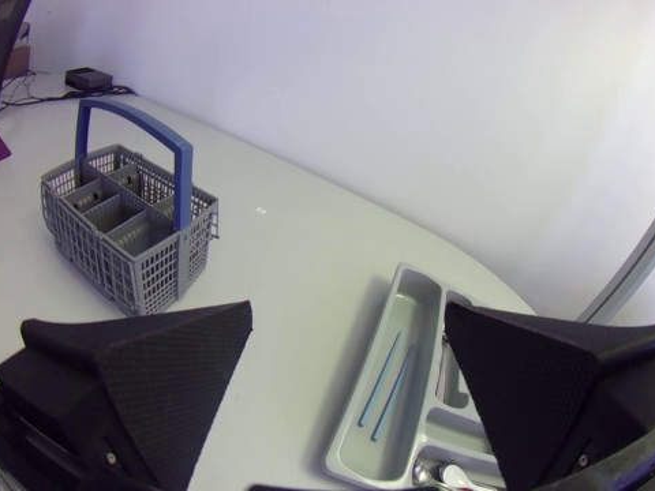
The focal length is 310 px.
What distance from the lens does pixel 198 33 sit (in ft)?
2.363

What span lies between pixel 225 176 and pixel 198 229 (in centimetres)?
34.1

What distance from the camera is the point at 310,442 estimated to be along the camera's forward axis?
0.929 feet

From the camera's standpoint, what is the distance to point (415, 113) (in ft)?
2.197

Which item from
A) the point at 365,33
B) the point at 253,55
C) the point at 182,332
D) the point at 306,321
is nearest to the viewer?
the point at 182,332

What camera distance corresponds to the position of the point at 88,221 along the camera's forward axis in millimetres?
250

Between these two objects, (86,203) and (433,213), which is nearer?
(86,203)

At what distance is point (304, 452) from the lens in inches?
10.74

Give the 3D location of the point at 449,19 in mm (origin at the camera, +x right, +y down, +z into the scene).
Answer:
(271, -519, 532)

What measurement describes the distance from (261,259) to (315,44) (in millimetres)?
554

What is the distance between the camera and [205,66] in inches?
30.20

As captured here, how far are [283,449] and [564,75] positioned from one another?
0.888 metres

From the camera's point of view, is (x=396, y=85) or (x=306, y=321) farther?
(x=396, y=85)

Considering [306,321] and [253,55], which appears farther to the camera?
[253,55]

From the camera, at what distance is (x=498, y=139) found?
0.630 metres

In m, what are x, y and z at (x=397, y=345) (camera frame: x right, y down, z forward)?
(0.102, 0.150, 0.435)

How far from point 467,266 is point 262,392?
577 millimetres

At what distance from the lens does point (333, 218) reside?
2.179 ft

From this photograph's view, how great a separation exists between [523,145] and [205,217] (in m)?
0.702

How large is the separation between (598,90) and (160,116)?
1221mm

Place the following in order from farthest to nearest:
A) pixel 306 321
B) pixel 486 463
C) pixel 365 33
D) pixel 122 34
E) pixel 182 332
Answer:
pixel 122 34 > pixel 365 33 > pixel 306 321 > pixel 486 463 > pixel 182 332

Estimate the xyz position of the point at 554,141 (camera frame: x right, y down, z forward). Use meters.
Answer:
(0.551, -0.251, 0.576)

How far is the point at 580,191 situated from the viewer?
23.66 inches
